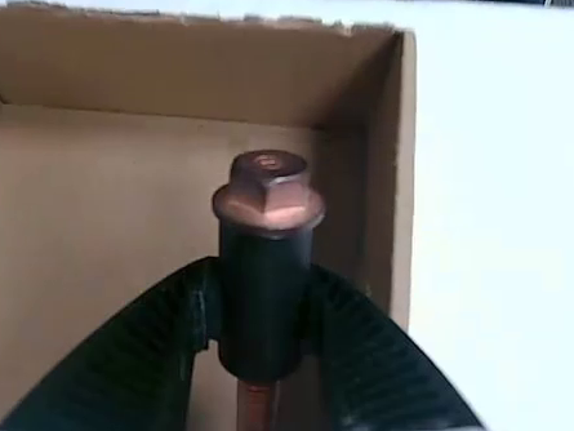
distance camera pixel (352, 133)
I'd say 0.228 meters.

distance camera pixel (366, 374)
I'd say 0.098 meters.

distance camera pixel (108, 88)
I'd say 0.221 meters.

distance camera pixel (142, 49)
I'd say 0.201 meters.

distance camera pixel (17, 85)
I'd say 0.225 meters.

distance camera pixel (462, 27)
I'd say 0.240 meters.

